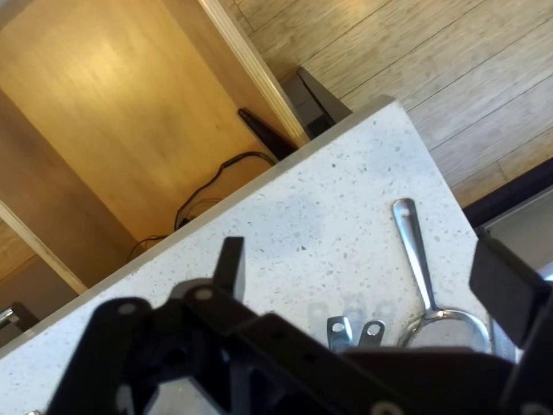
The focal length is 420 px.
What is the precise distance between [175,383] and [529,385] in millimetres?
307

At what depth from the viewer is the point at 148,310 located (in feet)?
0.35

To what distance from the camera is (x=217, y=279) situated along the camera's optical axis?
0.411 ft

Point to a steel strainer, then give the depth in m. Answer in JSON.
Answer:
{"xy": [414, 253], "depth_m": 0.318}

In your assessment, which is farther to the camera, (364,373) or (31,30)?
(31,30)

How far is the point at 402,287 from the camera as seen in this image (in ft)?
1.09

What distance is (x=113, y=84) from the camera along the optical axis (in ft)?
1.40

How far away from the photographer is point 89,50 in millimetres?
414

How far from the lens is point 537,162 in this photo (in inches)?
51.45

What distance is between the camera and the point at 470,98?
124.7 centimetres

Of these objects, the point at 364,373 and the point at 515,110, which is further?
the point at 515,110

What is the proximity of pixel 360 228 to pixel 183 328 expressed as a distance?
0.22m

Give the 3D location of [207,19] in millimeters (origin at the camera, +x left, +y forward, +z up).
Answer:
(55, 339, 150)

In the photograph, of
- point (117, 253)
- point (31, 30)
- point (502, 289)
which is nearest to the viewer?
point (502, 289)

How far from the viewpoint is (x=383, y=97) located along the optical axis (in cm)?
30.1

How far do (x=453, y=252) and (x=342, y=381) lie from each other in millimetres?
275

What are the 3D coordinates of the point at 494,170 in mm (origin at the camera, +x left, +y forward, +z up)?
(-681, 1317, 116)

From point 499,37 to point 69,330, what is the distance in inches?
51.02
